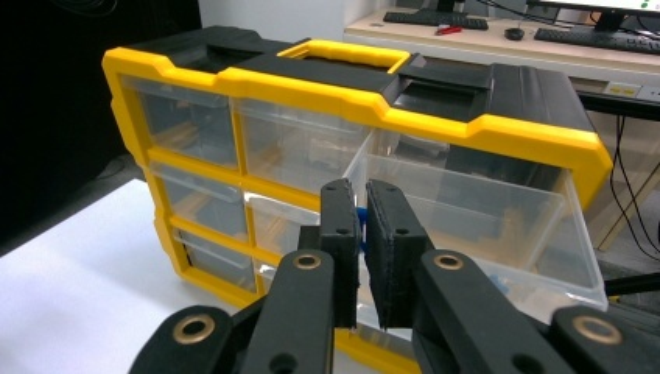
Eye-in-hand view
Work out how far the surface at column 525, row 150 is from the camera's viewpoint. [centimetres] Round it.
19 centimetres.

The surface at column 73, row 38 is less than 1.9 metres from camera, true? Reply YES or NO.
YES.

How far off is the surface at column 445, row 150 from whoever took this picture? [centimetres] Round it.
22 centimetres.

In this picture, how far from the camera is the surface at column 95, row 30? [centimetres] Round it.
128 centimetres.

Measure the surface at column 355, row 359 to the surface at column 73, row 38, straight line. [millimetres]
1487 millimetres.

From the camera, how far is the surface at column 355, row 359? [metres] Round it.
0.39 metres.

